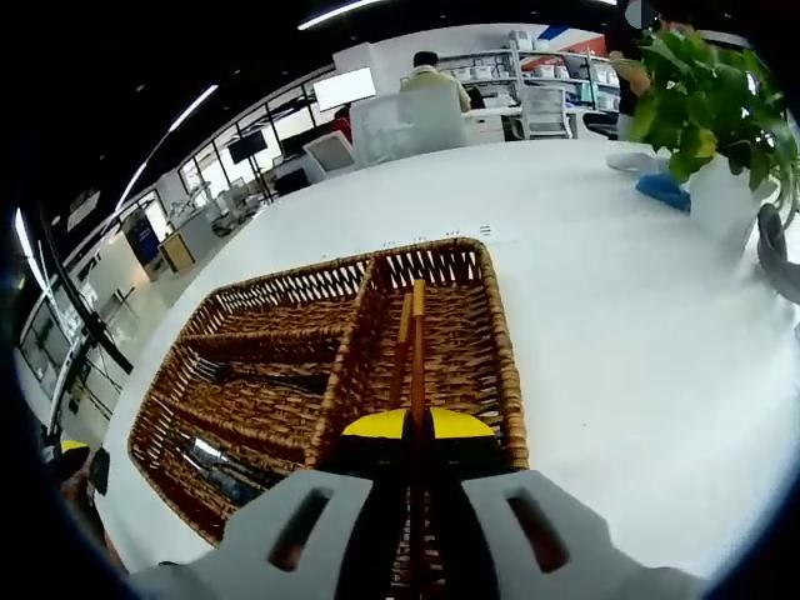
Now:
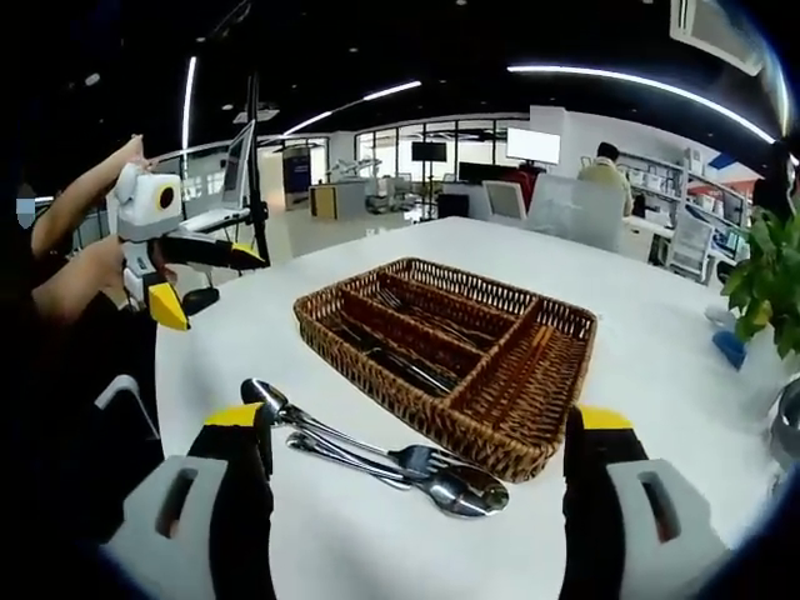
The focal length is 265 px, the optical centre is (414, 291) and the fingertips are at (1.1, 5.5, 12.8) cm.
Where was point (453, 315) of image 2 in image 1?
[277, 353]
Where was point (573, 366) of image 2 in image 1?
[483, 341]
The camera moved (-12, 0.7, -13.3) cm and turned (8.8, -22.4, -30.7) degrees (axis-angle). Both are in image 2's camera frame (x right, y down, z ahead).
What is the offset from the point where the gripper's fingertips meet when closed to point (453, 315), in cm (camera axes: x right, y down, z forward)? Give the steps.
In image 1: (277, 353)
Lens distortion: too large to triangulate
Depth ≈ 37.9 cm
Right of the camera = (x − centre x) × depth / focal length = (453 − 414) × 37.9 / 265 = 5.6 cm
Down from the camera = (y − centre y) × depth / focal length = (315 − 291) × 37.9 / 265 = 3.4 cm
Offset = (right, down, depth) − fingertips = (5.6, 3.4, 37.9) − (1.1, 5.5, 12.8) = (4.5, -2.1, 25.1) cm
Would the fingertips close on that exact spot? no
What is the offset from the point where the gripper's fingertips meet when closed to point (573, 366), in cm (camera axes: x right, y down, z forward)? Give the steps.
In image 1: (483, 341)
Lens distortion: too large to triangulate
Depth ≈ 28.2 cm
Right of the camera ≈ 20.0 cm
Down from the camera ≈ 9.5 cm
Offset = (right, down, depth) − fingertips = (20.0, 9.5, 28.2) − (1.1, 5.5, 12.8) = (18.9, 4.0, 15.4) cm
Would the fingertips close on that exact spot? no
